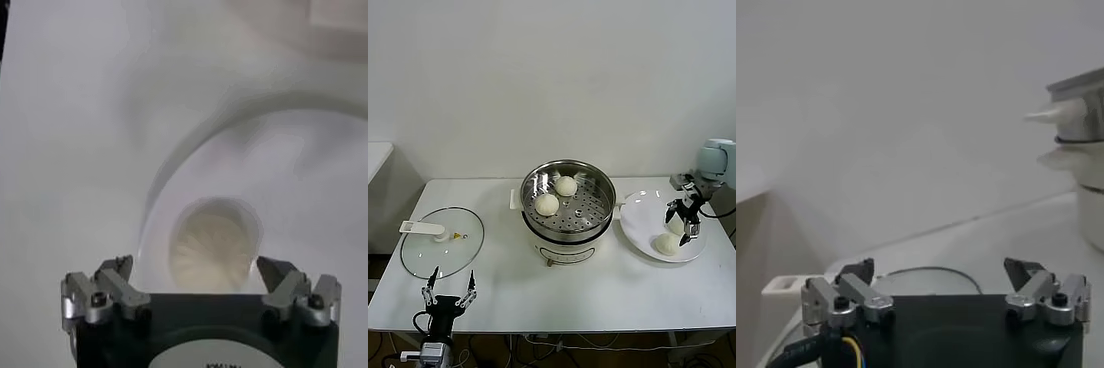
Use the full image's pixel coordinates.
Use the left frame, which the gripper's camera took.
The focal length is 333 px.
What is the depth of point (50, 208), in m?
0.345
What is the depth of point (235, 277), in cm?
28.8
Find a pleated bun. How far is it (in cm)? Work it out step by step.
Position in the image: (215, 247)
Endpoints: (171, 250), (250, 255)
Span in pixels = √((250 − 171)² + (255 − 250)²) = 79 px
Real span ≈ 7.4 cm
Depth = focal length × real span / span in pixels = 333 × 7.4 / 79 = 31.2 cm
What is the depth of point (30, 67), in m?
0.350
